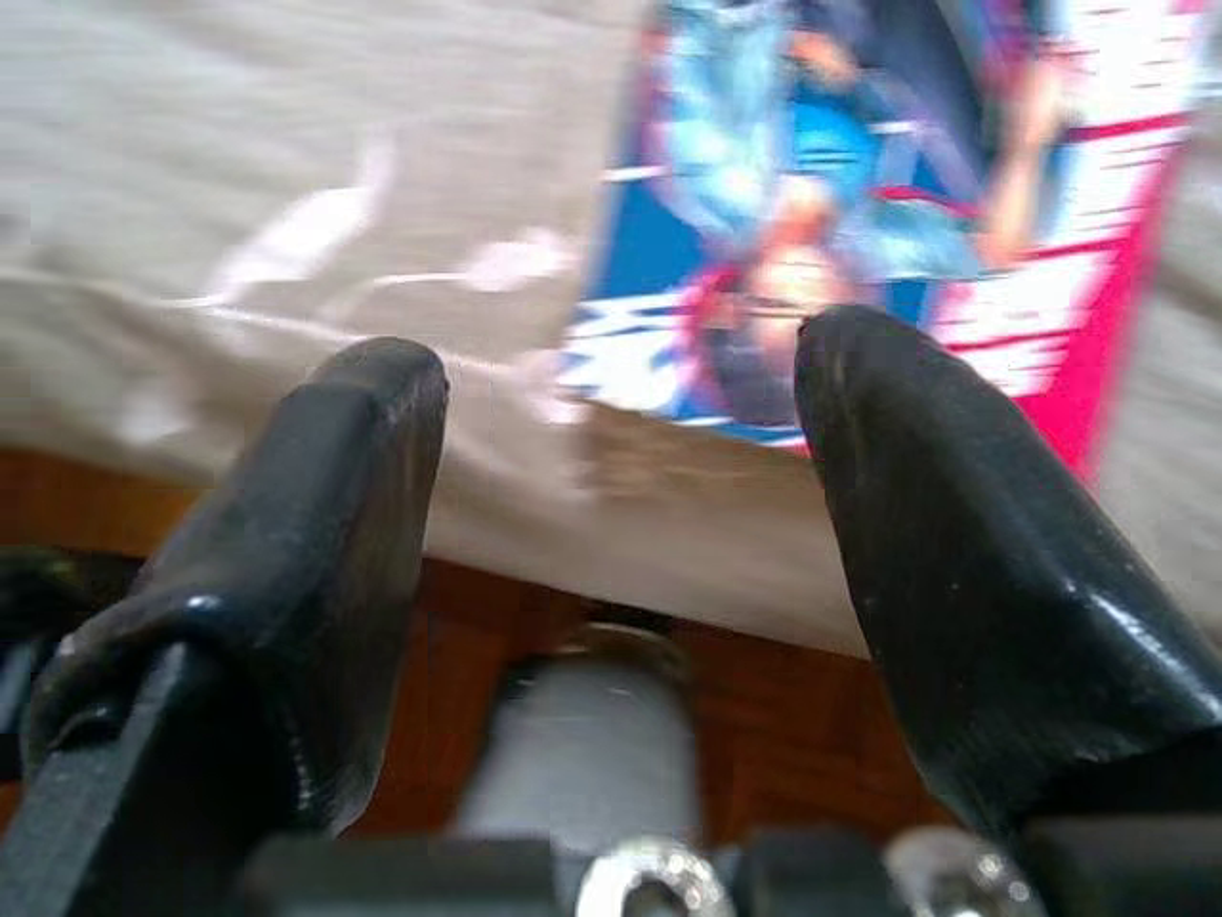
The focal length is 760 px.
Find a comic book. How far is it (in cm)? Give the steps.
Location: (944, 163)
Edge pixels: (606, 193), (1153, 236)
Size in the image = √((1153 − 606)² + (236 − 193)²) = 549 px
True size ≈ 15.0 cm
Distance = focal length × true size / size in the image = 760 × 15.0 / 549 = 20.8 cm
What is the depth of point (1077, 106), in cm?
20.1
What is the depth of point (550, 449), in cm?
23.6
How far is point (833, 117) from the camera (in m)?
0.208
